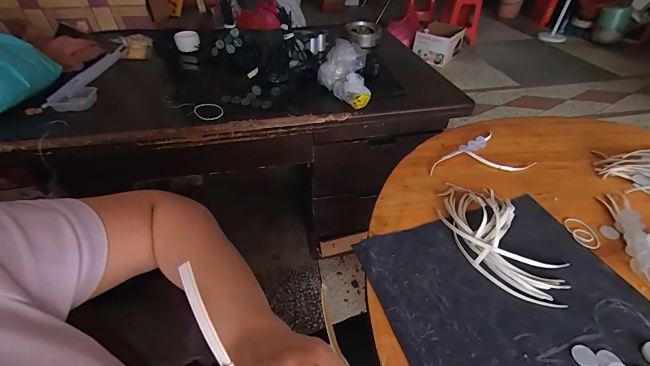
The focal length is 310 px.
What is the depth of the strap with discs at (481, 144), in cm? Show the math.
Edge pixels: (431, 168), (537, 162)
Actual size ≈ 21.2 cm
Size in the image = √((537 − 431)² + (168 − 162)²) = 106 px
Depth = focal length × actual size ÷ size in the image = 310 × 21.2 ÷ 106 = 62.0 cm
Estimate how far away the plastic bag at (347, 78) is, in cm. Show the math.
Edge pixels: (320, 65), (370, 95)
Actual size ≈ 14.9 cm
Size in the image = √((370 − 320)² + (95 − 65)²) = 58 px
Depth = focal length × actual size ÷ size in the image = 310 × 14.9 ÷ 58 = 79.6 cm
